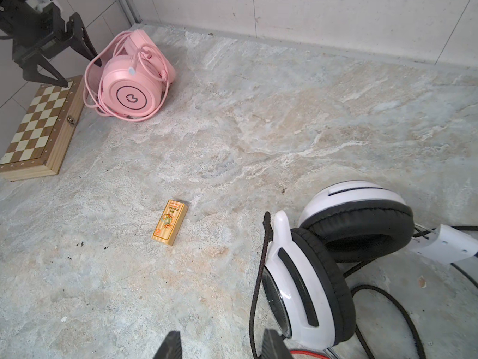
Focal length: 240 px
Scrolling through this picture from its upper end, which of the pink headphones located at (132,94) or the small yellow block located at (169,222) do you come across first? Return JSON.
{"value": "the pink headphones"}
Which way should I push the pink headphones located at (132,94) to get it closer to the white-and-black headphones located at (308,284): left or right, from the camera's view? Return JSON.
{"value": "right"}
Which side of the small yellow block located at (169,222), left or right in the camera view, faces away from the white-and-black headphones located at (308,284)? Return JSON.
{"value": "left"}
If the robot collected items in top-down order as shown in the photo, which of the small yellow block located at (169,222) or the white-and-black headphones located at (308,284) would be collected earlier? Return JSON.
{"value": "the small yellow block"}
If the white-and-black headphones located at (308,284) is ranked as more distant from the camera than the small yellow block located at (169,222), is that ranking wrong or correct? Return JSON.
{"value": "wrong"}
